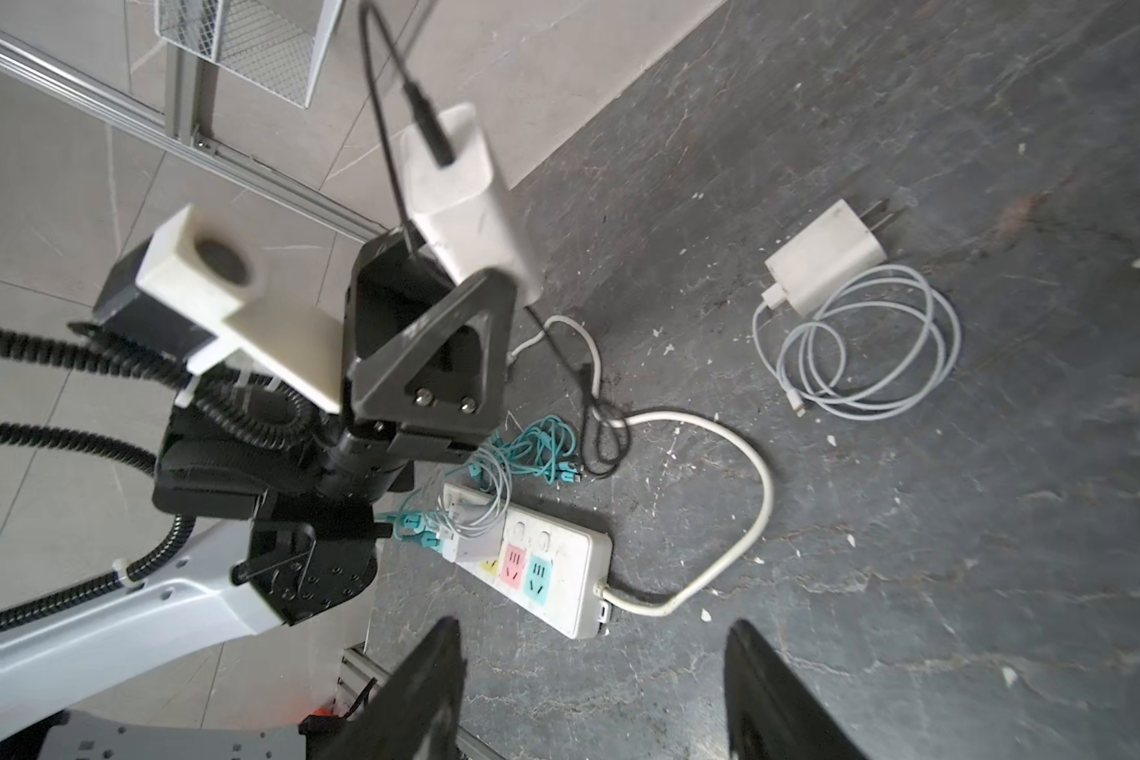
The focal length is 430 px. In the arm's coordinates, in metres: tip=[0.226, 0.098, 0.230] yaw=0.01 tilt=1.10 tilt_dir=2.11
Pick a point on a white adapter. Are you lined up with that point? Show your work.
White adapter: pixel (459, 206)
Going straight down, the gripper lands at: (872, 606)
Gap right in the image ≈ -0.034 m
Gap up in the image ≈ 0.118 m
Image right, in the arm's axes = (cos(yaw), sin(yaw)) = (cos(0.01), sin(0.01)) = (1.000, 0.010)
Image up, in the arm's axes = (-sin(yaw), cos(yaw)) = (-0.010, 1.000)
Move = gap right × image right + gap up × image up = -0.034 × (1.000, 0.010) + 0.118 × (-0.010, 1.000) = (-0.035, 0.118) m
Goal = tip + move = (0.226, 0.098) + (-0.035, 0.118) = (0.191, 0.216) m
Length of the move = √((-0.035)² + 0.118²) = 0.123 m
Lined up (within 0.02 m)? 0.123 ≥ 0.02, so no
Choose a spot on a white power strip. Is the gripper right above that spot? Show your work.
White power strip: pixel (550, 570)
Going straight down, the gripper lands at: (872, 606)
Gap right in the image ≈ -0.244 m
Gap up in the image ≈ 0.023 m
Image right, in the arm's axes = (cos(yaw), sin(yaw)) = (cos(0.01), sin(0.01)) = (1.000, 0.010)
Image up, in the arm's axes = (-sin(yaw), cos(yaw)) = (-0.010, 1.000)
Move = gap right × image right + gap up × image up = -0.244 × (1.000, 0.010) + 0.023 × (-0.010, 1.000) = (-0.244, 0.021) m
Goal = tip + move = (0.226, 0.098) + (-0.244, 0.021) = (-0.018, 0.119) m
Length of the move = √((-0.244)² + 0.021²) = 0.245 m
Lined up (within 0.02 m)? 0.245 ≥ 0.02, so no
